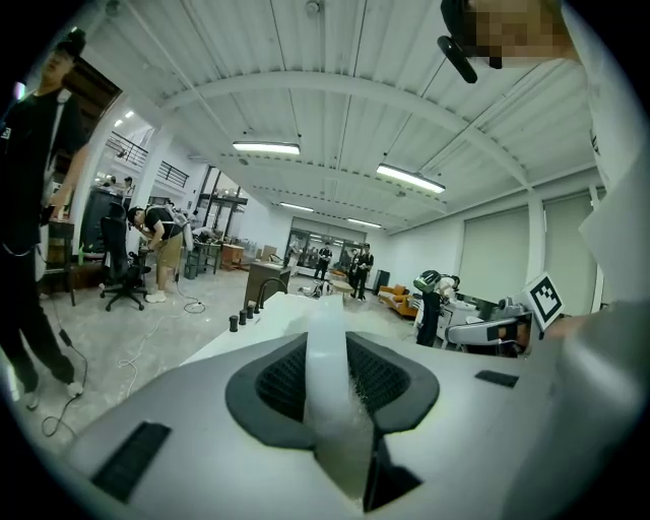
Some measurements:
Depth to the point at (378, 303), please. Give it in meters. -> Estimated at 4.32 m.
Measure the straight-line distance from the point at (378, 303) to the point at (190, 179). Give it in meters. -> roughly 7.98 m
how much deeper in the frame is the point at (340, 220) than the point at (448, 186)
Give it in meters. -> About 2.87 m.
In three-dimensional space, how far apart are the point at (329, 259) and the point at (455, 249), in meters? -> Somewhere around 3.68 m.
